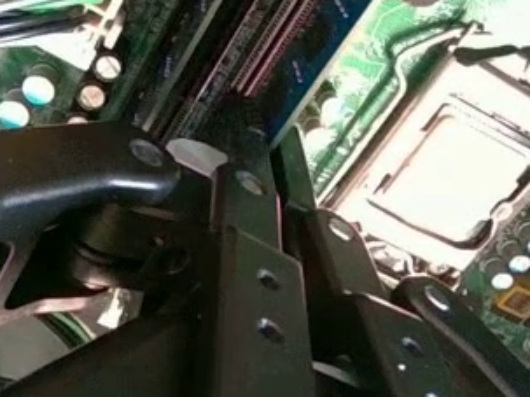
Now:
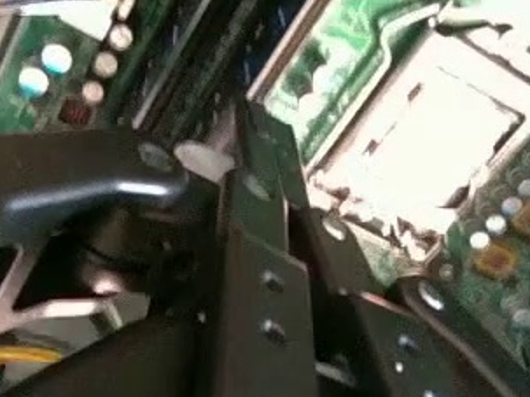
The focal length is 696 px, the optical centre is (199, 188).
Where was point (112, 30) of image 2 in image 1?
[98, 61]
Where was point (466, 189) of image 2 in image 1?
[487, 226]
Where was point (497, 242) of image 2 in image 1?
[521, 282]
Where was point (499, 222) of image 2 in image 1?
[524, 263]
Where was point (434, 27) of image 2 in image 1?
[455, 53]
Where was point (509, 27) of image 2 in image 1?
out of view
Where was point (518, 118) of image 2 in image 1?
out of view
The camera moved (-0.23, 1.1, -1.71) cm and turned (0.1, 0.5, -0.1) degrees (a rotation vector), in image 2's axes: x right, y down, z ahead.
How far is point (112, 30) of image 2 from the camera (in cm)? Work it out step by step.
Match in image 1: (98, 61)
Lens distortion: small
With the camera's turn undone = (98, 61) rotated by (-0.1, -0.5, 0.1) degrees = (92, 62)
Shift in y = 62 - 30 = 32 px
Pixels from centre = 62 - 188 = -126 px
Depth = (focal length * move down - pixels from centre * move ahead) / shift = (696 * 1.1 - (-126) * (-1.71)) / 32 = (765.6 - 215.46) / 32 = 550.14 / 32 = 17.2 cm
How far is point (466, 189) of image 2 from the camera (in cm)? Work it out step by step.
Match in image 1: (487, 226)
Lens distortion: small
With the camera's turn undone = (487, 226) rotated by (-0.1, -0.5, 0.1) degrees = (480, 228)
Shift in y = 228 - 189 = 39 px
Pixels from centre = 228 - 188 = 40 px
Depth = (focal length * move down - pixels from centre * move ahead) / shift = (696 * 1.1 - 40 * (-1.71)) / 39 = (765.6 - (-68.4)) / 39 = 834 / 39 = 21.4 cm
